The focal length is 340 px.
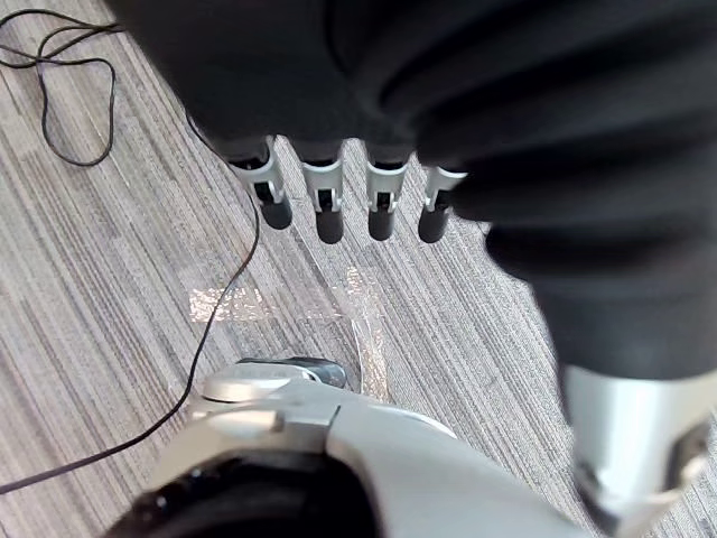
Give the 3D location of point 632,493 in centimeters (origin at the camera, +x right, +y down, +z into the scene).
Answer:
(6.7, 5.4, 8.5)

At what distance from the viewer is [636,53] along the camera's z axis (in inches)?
1.92

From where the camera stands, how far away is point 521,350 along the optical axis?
66.5 centimetres

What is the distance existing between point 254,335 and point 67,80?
1.841 ft

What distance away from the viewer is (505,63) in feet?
0.19

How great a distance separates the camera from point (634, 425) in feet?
0.26

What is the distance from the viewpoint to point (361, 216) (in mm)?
637

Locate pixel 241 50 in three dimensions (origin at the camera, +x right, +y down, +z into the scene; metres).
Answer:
(-0.023, -0.041, 0.061)

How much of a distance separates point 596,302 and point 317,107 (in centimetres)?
7.3

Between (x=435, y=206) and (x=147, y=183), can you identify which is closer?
(x=435, y=206)

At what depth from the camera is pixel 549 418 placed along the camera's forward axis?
66.6 centimetres

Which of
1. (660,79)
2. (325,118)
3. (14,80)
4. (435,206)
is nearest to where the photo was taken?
(660,79)

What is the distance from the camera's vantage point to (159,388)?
22.87 inches

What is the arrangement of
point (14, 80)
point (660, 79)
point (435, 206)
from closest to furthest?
point (660, 79), point (435, 206), point (14, 80)

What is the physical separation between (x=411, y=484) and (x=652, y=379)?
0.07 metres

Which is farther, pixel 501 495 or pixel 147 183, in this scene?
pixel 147 183

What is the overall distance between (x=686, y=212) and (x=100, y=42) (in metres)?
0.87

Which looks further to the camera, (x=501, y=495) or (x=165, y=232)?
(x=165, y=232)

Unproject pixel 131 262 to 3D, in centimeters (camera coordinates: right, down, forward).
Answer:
(-41.0, -3.0, 59.0)

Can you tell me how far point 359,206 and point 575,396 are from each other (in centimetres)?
57.9

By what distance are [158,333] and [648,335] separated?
67.0 cm

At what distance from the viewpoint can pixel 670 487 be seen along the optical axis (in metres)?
0.08

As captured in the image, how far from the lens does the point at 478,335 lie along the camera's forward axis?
0.65 metres
